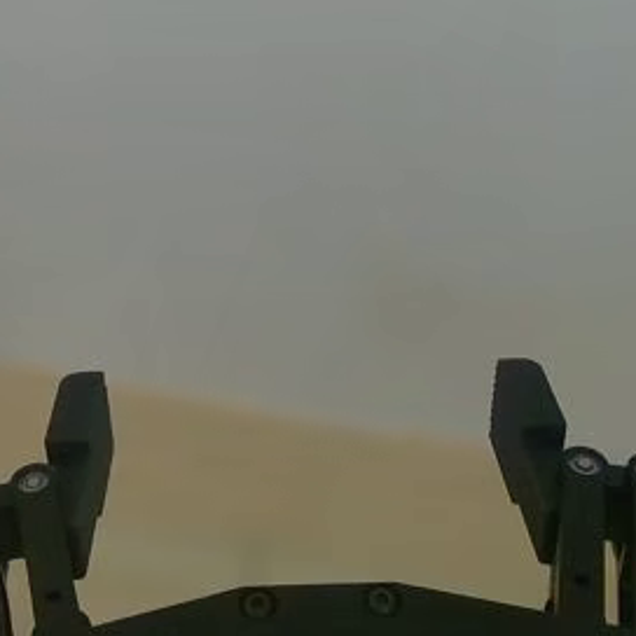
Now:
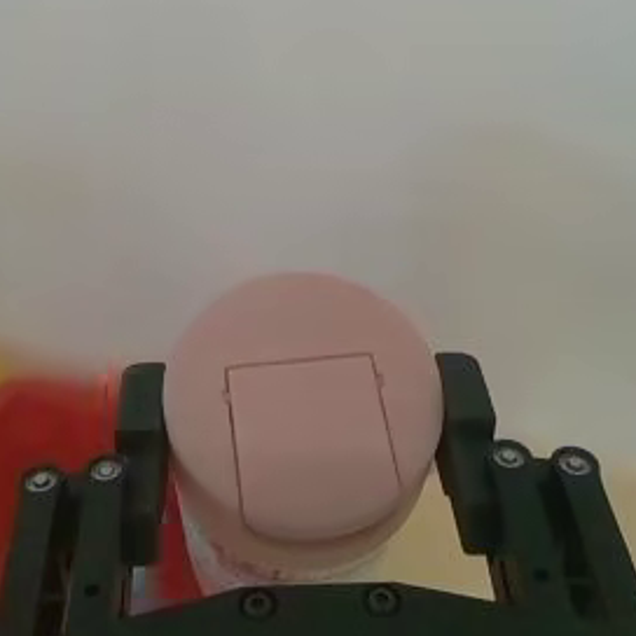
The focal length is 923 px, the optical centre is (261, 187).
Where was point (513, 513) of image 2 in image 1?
on the gripper
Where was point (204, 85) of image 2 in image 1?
out of view
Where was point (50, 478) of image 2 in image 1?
on the gripper
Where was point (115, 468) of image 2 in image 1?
on the gripper
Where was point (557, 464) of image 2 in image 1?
on the gripper
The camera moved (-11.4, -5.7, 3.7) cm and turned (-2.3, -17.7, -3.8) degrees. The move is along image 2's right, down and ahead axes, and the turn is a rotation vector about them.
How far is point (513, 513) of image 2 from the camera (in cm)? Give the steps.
In image 1: it moves with the camera, so can't triangulate
Estimated depth ≈ 14.2 cm
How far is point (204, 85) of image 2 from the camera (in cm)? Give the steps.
In image 1: out of view, so can't triangulate
Estimated depth ≈ 36.7 cm
